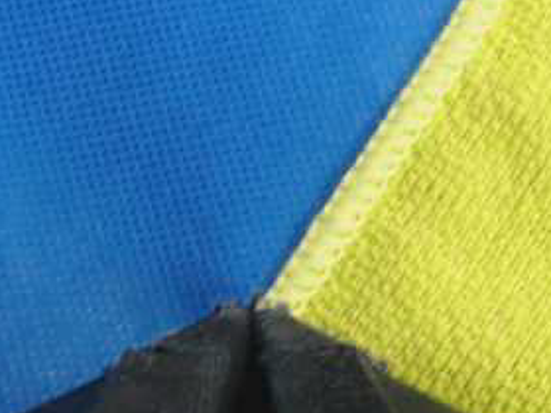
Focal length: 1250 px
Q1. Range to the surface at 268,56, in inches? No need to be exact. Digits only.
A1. 6

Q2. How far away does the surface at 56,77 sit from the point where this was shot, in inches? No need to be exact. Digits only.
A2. 6

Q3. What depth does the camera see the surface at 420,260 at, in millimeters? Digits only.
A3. 162

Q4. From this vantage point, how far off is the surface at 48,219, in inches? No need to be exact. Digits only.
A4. 6

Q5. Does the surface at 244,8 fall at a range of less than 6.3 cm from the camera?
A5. No.

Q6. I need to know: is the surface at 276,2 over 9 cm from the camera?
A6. Yes.

